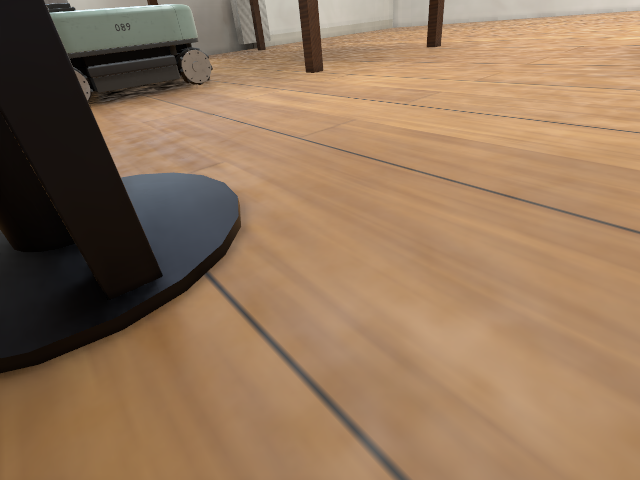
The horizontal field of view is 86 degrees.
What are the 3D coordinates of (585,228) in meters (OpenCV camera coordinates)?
(0.223, -0.010, 0.290)

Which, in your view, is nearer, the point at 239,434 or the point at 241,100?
the point at 239,434

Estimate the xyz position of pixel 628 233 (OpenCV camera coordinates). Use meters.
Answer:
(0.249, -0.005, 0.279)

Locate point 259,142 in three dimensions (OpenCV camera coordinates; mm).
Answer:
(-105, -168, 596)

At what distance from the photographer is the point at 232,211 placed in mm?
352

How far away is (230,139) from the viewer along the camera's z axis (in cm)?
63.0

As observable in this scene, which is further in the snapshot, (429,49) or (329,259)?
(429,49)

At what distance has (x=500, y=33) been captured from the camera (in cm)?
199.5

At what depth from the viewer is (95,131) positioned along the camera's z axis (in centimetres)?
20.5

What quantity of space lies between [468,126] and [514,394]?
0.487m

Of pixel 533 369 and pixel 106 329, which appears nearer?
pixel 533 369

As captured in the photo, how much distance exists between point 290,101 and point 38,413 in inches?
32.46

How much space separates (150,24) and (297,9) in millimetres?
2580

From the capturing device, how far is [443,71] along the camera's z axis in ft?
3.434

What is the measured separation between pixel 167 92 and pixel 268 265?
120.5cm

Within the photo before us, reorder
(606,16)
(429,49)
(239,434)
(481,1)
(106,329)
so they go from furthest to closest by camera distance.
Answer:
(481,1), (606,16), (429,49), (106,329), (239,434)

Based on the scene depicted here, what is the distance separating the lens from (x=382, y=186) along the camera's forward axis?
1.307 ft

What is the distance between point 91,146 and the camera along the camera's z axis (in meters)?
0.207

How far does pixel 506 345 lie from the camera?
20.0 centimetres

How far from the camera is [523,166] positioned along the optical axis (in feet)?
1.338

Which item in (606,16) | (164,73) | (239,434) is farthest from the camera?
(606,16)

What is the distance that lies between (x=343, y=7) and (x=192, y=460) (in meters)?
4.214

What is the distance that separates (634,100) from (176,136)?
0.833m
